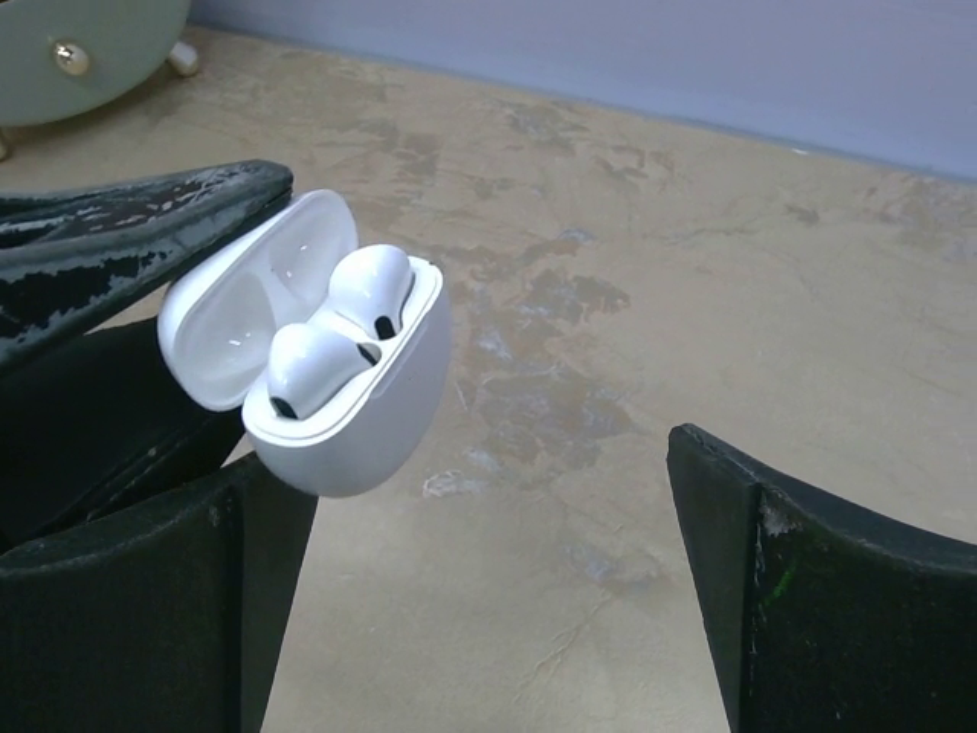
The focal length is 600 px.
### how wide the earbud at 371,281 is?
1.4 cm

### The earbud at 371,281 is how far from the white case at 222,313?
2.5 cm

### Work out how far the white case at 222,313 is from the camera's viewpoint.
9.4 cm

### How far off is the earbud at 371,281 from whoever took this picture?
10.4 cm

